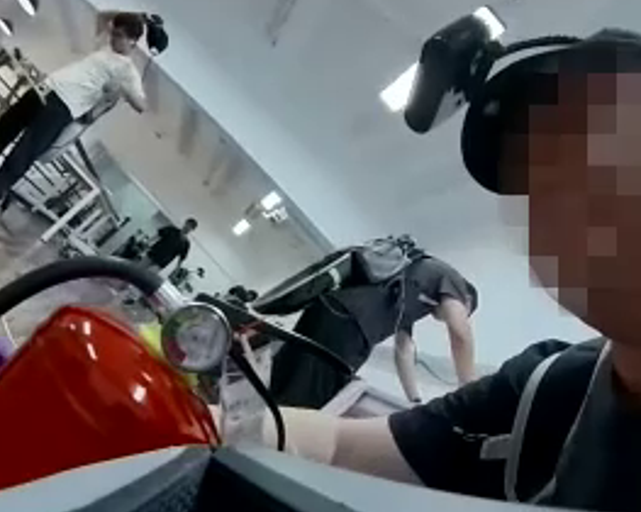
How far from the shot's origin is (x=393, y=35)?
3.056 meters

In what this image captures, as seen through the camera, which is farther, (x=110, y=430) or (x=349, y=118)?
(x=349, y=118)

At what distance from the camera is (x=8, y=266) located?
4.200 feet

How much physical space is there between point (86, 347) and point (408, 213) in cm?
447.0

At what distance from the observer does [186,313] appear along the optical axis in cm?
17.6

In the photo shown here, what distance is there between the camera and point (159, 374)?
16.0cm

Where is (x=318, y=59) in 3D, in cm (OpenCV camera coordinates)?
(5.7, -206.7, 375.0)

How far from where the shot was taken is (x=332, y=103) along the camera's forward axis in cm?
409.0

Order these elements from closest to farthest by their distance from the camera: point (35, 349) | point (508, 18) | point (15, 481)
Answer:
point (15, 481), point (35, 349), point (508, 18)

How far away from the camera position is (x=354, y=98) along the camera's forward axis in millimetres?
3847

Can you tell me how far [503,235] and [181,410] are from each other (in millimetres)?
3416

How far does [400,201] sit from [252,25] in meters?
2.653

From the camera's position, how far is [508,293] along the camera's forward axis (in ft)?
8.609

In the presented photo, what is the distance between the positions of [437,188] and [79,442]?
4.074 meters

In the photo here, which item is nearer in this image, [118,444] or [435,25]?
[118,444]

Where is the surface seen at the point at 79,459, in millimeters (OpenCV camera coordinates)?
(-98, 90, 122)

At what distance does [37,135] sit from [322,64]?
9.944 ft

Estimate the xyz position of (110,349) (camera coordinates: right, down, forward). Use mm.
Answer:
(-96, 45, 150)

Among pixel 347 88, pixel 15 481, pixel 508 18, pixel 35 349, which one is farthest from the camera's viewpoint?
pixel 347 88

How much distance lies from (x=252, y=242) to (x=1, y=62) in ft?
12.987

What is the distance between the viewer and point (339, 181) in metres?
4.214

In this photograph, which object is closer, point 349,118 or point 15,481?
point 15,481

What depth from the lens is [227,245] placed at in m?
5.002
